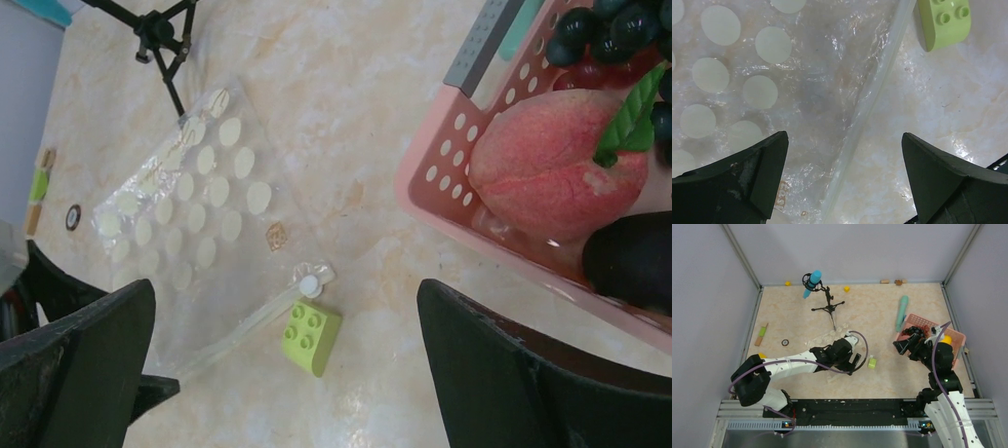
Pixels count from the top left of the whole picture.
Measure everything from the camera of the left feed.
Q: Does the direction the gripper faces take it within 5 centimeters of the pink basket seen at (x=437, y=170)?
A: no
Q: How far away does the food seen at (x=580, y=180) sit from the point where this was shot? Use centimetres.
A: approximately 18.8 centimeters
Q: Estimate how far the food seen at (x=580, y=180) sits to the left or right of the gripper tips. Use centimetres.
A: right 12.5 centimeters
